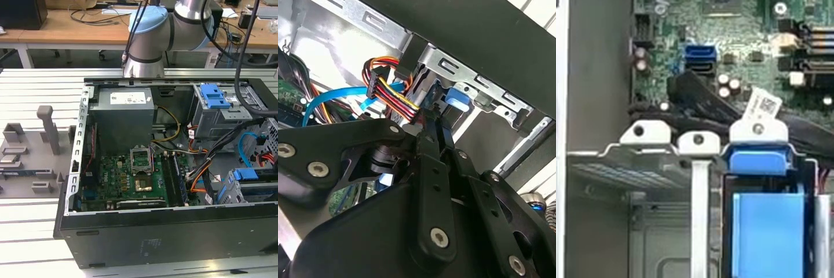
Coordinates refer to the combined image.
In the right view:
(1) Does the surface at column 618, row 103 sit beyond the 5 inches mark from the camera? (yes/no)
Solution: Yes
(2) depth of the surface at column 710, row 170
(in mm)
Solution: Its depth is about 177 millimetres.
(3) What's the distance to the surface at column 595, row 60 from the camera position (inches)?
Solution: It's 10.1 inches away.
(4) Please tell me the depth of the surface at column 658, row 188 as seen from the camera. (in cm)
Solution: The depth is 31.2 centimetres.
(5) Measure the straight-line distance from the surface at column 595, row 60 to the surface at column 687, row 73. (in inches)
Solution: Looks like 1.7 inches.
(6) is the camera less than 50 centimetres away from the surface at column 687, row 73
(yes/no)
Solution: Yes
